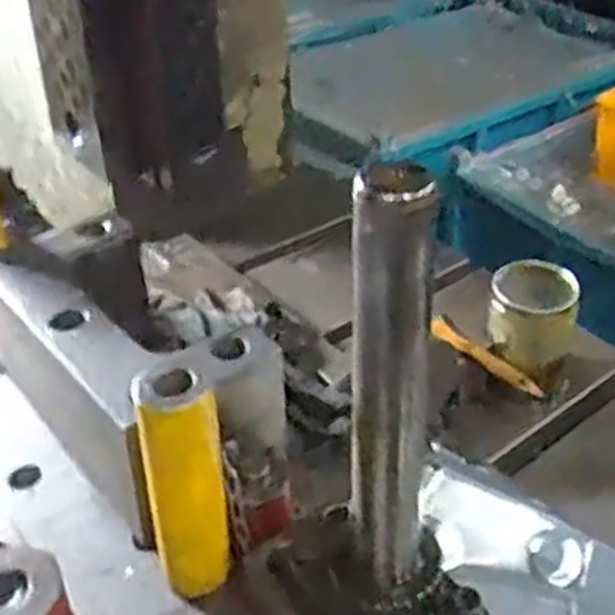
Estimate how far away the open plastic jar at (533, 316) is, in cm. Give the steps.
Edge pixels: (533, 258), (533, 373)
True span: about 10.9 cm
Span in the image = 373 - 258 = 115 px
Focal length: about 880 px
Distance = focal length * true span / span in the image = 880 * 10.9 / 115 = 83.4 cm
